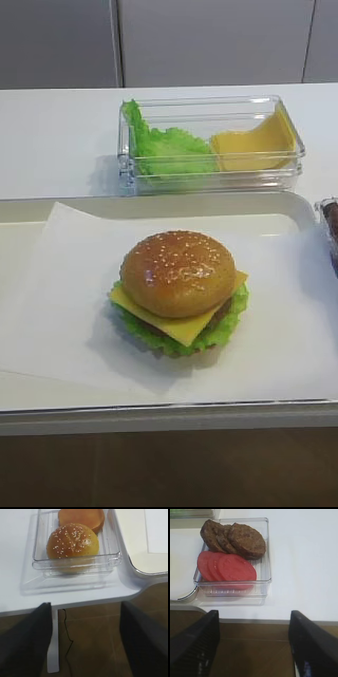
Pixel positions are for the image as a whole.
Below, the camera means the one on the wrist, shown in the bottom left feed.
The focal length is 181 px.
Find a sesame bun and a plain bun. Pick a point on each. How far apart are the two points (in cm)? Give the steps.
Sesame bun: pixel (73, 541), depth ≈ 30.0 cm
Plain bun: pixel (81, 513), depth ≈ 35.6 cm
Offset across the image ≈ 6.6 cm
Depth offset = 35.6 − 30.0 = 5.6 cm
Straight-line distance = √(offset across the image² + depth offset²) = √(6.6² + 5.6²) = 8.7 cm
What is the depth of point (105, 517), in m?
0.383
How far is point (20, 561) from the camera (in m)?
0.338
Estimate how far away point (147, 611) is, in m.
1.117
